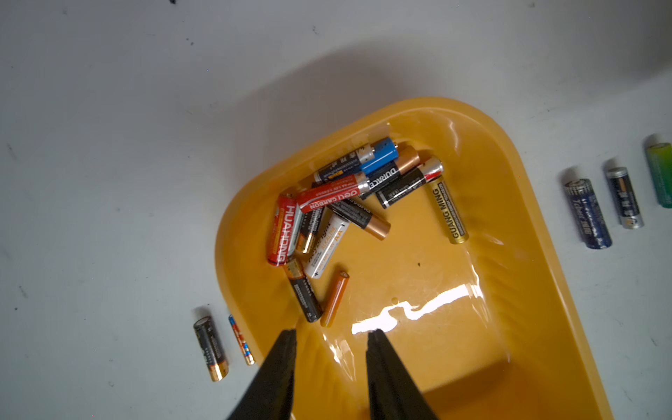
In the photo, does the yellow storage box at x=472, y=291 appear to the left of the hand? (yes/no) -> No.
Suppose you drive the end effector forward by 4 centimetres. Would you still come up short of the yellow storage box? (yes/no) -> Yes.
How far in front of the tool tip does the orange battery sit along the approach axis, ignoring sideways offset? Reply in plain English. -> To be level with the orange battery, the gripper must still advance 6.9 centimetres.
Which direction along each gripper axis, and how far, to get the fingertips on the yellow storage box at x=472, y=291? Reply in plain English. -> In the end effector's own frame, reaching the yellow storage box at x=472, y=291 takes a move of 10.8 centimetres to the right, 5.0 centimetres down and 7.2 centimetres forward.
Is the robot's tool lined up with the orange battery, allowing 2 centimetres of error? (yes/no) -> No.
